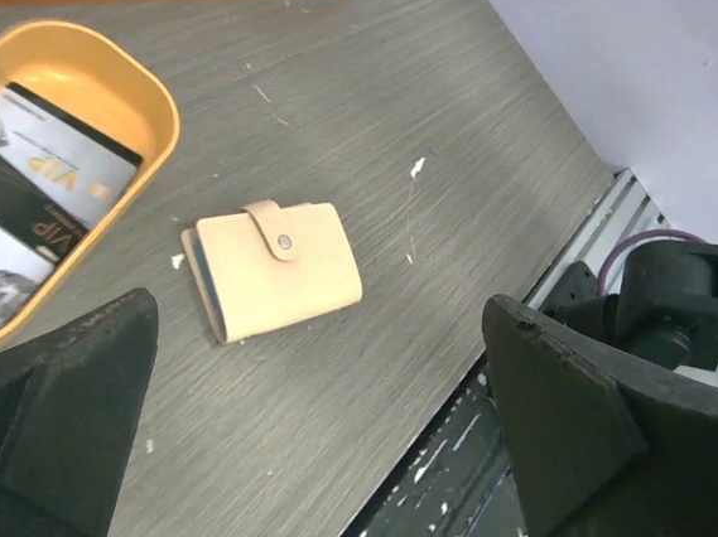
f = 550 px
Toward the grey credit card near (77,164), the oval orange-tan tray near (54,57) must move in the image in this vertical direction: down.
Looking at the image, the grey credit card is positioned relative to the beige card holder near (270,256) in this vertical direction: up.
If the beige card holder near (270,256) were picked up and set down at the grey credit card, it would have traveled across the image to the left.
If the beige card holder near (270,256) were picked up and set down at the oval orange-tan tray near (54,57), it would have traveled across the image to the left.
